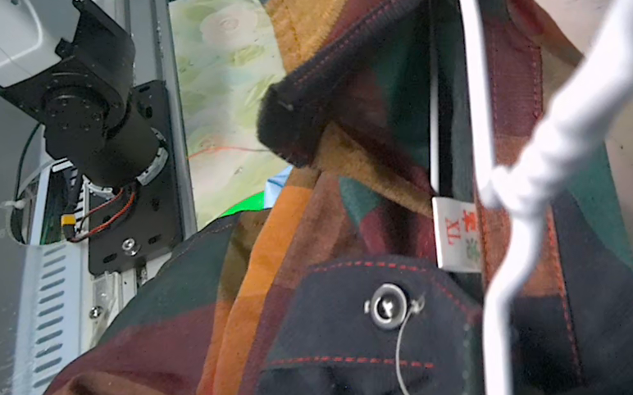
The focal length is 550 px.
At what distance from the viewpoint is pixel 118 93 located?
0.478 meters

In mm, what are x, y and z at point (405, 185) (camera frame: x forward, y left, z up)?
(171, -28, 3)

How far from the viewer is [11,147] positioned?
2.144 feet

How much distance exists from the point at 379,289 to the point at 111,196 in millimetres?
443

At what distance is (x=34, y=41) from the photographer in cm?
42.4

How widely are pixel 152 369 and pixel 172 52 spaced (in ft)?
1.365

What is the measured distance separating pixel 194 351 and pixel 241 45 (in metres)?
0.392

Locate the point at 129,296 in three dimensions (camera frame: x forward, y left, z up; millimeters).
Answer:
(524, 137, -67)

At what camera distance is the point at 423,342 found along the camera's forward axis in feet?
0.498

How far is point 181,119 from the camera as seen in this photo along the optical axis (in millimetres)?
611

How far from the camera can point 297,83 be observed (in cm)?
14.5

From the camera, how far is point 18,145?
653 millimetres

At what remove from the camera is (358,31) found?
0.141 m

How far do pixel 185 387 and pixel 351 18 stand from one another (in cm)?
23.1

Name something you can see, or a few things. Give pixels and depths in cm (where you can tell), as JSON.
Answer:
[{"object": "dark plaid long-sleeve shirt", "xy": [355, 356], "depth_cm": 16.6}, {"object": "white wire hanger", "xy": [627, 16]}]
